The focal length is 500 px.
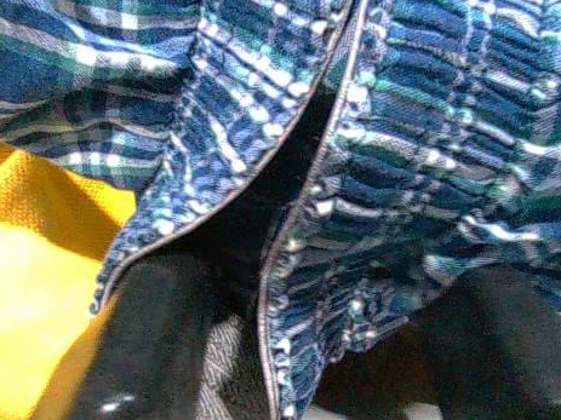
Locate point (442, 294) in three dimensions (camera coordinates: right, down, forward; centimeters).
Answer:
(2.6, 1.4, 7.9)

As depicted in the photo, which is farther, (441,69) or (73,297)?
(73,297)

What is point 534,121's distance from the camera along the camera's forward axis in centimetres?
7.8

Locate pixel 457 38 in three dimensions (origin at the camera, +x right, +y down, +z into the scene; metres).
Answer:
(0.026, -0.026, 0.074)

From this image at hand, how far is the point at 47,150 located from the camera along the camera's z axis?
0.09 metres

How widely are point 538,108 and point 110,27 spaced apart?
7.0cm

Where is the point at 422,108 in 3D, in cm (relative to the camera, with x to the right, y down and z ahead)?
(2.0, -1.4, 7.0)

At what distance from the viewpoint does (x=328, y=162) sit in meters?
0.07

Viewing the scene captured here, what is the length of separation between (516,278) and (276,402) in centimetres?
4.4

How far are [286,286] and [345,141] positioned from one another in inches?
1.06

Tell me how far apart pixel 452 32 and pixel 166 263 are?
0.187ft

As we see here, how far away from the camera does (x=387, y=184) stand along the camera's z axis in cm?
7.0

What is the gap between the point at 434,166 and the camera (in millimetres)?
73

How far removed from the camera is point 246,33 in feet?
0.26

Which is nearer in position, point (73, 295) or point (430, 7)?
point (430, 7)

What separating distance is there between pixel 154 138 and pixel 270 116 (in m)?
0.03

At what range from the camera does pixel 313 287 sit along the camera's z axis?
0.08 meters

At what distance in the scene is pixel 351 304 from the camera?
0.09m

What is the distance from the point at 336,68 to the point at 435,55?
0.055ft

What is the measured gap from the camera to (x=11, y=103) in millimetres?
78
